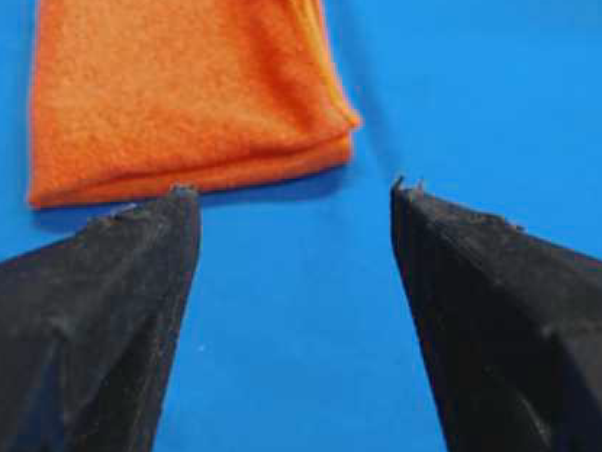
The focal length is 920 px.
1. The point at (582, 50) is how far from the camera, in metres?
approximately 0.44 m
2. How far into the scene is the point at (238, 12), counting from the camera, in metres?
approximately 0.44 m
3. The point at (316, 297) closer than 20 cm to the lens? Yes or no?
no
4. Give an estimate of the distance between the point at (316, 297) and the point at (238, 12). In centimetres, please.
approximately 16 cm
